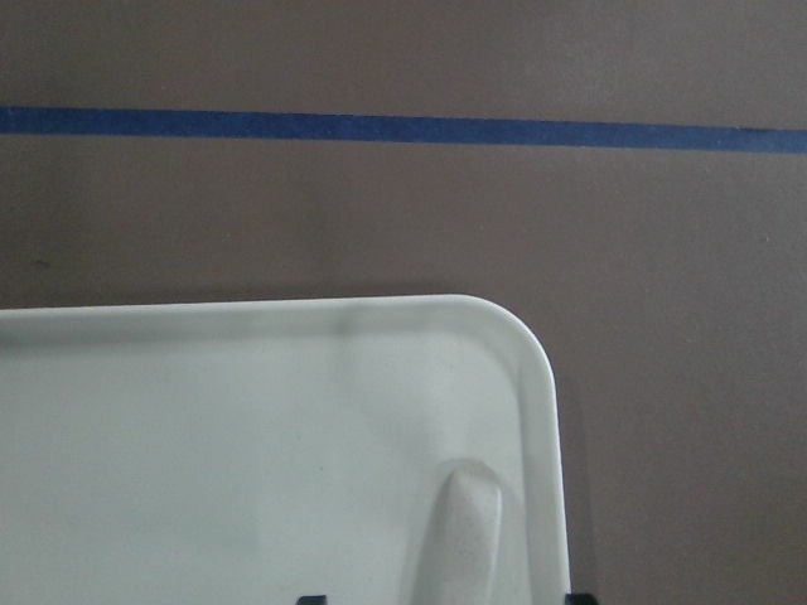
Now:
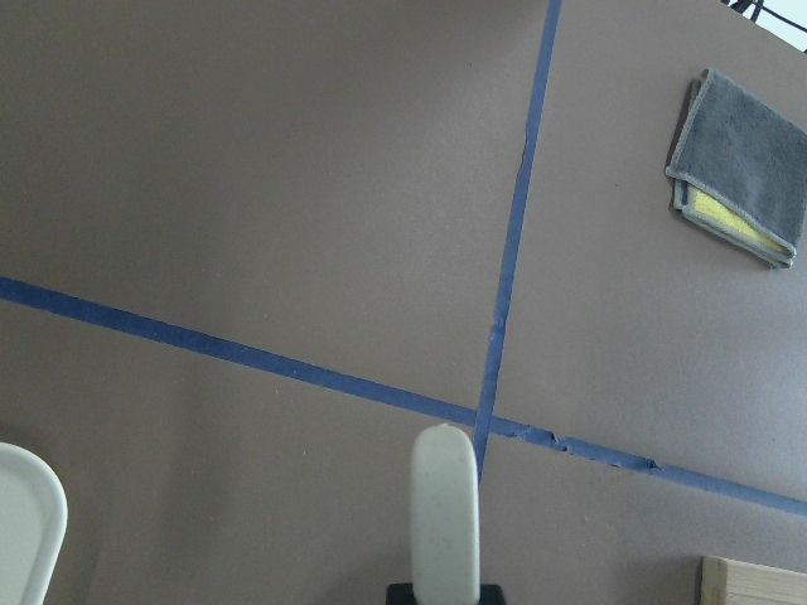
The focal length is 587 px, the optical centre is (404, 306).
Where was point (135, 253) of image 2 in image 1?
[487, 45]
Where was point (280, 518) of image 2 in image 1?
[768, 323]
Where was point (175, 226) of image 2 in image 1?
out of view
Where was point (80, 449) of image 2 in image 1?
[515, 291]
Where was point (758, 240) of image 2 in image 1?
out of view
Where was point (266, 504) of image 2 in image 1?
[746, 310]
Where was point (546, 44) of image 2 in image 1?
out of view
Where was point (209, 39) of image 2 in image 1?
out of view
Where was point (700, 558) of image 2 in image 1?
out of view
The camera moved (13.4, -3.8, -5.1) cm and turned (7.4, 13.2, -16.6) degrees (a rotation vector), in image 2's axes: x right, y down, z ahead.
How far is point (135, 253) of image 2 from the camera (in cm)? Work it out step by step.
Match in image 1: (487, 45)
Lens distortion: small
Without the rotation = (487, 45) rotated by (-7.4, -13.2, 16.6) degrees = (408, 148)
Parallax in x = 408 - 135 = 273 px
Pixels from centre = 408 - 404 = 4 px
Depth = (focal length × move right - pixels from centre × move ahead) / parallax = (587 × 13.4 - 4 × (-5.1)) / 273 = (7865.8 - (-20.4)) / 273 = 7886.2 / 273 = 28.9 cm
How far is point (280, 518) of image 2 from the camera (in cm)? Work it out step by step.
Match in image 1: (768, 323)
Lens distortion: small
Without the rotation = (768, 323) rotated by (-7.4, -13.2, 16.6) degrees = (581, 470)
Parallax in x = 581 - 280 = 301 px
Pixels from centre = 581 - 404 = 177 px
Depth = (focal length × move right - pixels from centre × move ahead) / parallax = (587 × 13.4 - 177 × (-5.1)) / 301 = (7865.8 - (-902.7)) / 301 = 8768.5 / 301 = 29.1 cm
